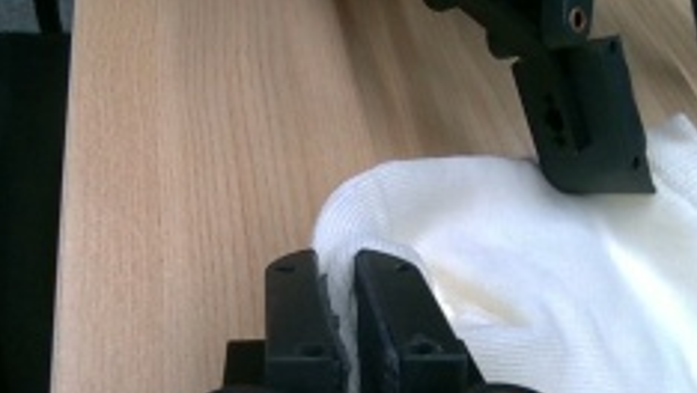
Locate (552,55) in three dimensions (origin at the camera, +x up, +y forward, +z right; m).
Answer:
(0.031, 0.153, 0.045)

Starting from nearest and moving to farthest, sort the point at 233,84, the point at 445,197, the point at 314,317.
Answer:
the point at 314,317, the point at 445,197, the point at 233,84

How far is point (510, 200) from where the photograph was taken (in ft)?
0.52

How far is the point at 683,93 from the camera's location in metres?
0.22

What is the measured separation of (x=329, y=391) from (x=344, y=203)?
72 mm

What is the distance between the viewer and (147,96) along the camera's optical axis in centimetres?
16.7

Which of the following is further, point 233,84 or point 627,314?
point 233,84

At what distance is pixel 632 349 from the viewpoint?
0.14 metres

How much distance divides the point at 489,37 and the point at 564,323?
2.70 inches

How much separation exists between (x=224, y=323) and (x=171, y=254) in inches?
0.80

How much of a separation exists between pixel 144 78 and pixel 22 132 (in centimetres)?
6.3

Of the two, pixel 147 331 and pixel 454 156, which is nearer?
pixel 147 331

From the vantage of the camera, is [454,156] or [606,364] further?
[454,156]

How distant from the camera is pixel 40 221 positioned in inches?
7.51

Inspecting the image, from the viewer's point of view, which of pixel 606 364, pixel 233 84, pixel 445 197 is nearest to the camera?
pixel 606 364

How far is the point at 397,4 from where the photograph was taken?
21.2 centimetres

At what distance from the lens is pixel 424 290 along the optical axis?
8.8cm

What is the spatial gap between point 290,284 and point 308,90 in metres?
0.10

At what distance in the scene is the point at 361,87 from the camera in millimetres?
187

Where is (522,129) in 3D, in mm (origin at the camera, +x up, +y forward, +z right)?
(18, 192, 49)

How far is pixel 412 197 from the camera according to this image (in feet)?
0.48

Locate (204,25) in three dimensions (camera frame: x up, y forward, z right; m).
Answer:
(0.049, 0.187, -0.042)

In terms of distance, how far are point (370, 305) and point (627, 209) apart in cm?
10.1
